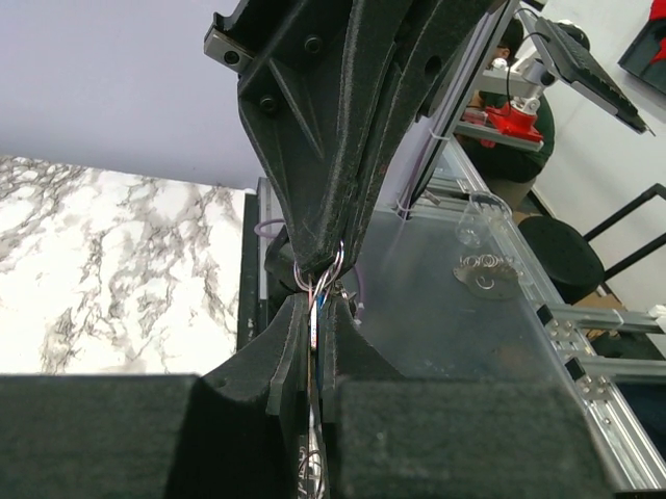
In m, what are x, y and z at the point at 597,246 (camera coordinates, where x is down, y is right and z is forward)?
(-0.045, 1.532, 2.369)

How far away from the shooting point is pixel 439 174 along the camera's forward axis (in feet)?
3.400

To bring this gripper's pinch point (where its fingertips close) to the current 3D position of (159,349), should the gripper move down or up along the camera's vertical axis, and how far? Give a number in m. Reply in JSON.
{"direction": "down", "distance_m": 0.099}

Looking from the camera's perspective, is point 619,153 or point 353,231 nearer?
point 353,231

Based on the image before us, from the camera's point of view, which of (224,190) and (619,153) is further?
(619,153)

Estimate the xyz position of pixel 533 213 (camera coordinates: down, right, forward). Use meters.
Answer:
(-0.278, 1.339, 2.760)

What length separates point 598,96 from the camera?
569 mm

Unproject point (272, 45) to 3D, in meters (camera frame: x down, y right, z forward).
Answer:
(-0.076, -0.023, 0.148)

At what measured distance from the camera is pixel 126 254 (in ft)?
1.932

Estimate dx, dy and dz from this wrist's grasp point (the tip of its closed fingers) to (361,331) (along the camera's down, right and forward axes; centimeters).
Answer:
(9.6, 4.4, 46.2)

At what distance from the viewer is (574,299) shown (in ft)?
4.015

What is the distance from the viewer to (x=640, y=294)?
86.27 inches

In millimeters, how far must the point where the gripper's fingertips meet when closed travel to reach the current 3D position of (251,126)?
74

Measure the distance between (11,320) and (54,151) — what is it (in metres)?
0.356

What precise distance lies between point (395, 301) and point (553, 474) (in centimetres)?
65.3

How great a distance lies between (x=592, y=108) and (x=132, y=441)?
3.096 metres

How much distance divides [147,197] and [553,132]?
195.4cm

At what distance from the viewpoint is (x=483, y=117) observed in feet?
4.439

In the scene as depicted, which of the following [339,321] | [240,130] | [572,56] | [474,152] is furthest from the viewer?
[474,152]

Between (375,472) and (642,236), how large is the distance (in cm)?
264.2

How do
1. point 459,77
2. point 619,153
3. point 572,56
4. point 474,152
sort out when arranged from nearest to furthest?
point 572,56 < point 459,77 < point 474,152 < point 619,153

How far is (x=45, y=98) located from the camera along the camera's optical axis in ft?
2.089

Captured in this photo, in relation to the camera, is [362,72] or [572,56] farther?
[572,56]

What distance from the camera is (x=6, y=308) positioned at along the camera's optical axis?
1.586 feet

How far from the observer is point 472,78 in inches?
25.95

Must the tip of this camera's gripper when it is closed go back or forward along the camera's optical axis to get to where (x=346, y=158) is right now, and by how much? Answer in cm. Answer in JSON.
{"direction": "back", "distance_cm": 1.9}

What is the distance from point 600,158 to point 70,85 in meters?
2.715
